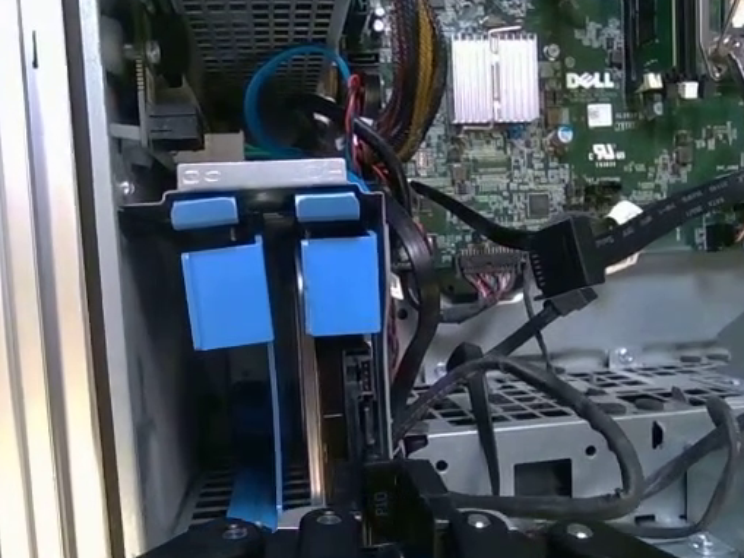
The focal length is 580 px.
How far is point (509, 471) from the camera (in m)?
0.22
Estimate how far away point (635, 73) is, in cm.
29.1
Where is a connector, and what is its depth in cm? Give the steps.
Pixel: (564, 256)
Edges: (555, 224), (574, 288)
Span in pixels = sqrt((574 - 555)**2 + (288 - 224)**2) = 67 px
Real span ~ 1.3 cm
Depth = focal length * real span / span in pixels = 580 * 1.3 / 67 = 11.3 cm
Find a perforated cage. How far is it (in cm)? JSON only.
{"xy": [253, 3], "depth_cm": 16.7}
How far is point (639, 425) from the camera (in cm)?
22.8
